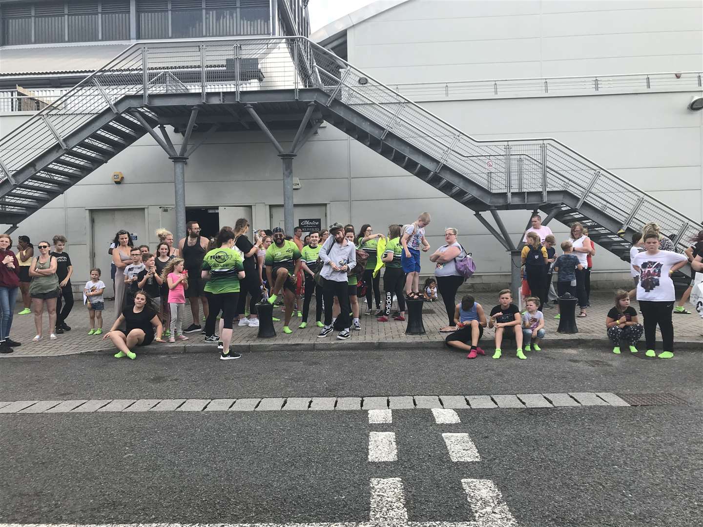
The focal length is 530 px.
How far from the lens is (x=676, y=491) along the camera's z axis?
10.7 feet

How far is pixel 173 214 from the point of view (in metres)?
14.4

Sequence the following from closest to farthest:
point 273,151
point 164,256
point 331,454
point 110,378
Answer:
point 331,454
point 110,378
point 164,256
point 273,151

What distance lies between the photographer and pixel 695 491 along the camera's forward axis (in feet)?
10.7

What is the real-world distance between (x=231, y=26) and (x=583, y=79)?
1231 cm

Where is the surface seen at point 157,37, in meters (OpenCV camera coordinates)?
(-7.28, -8.47, 19.75)

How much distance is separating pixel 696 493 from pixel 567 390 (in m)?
2.29

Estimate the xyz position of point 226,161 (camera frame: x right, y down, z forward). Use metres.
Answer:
(-3.34, -2.73, 14.09)

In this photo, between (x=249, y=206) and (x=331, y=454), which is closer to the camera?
(x=331, y=454)

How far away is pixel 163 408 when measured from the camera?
522 cm

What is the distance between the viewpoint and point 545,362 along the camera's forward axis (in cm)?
678

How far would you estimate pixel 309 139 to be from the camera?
46.1 feet

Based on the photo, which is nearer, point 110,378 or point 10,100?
point 110,378

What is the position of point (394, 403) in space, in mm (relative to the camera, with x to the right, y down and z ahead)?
(421, 1383, 5188)

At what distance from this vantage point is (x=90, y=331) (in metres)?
9.31

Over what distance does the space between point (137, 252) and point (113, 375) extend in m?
2.42

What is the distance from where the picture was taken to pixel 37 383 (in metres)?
6.30

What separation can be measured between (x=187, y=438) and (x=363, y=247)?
593 cm

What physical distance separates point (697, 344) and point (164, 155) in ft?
41.6

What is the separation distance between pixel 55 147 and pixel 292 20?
46.9 ft

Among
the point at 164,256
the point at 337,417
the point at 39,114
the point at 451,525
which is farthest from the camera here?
the point at 39,114

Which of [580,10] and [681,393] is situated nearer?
[681,393]

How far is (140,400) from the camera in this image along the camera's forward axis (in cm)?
551
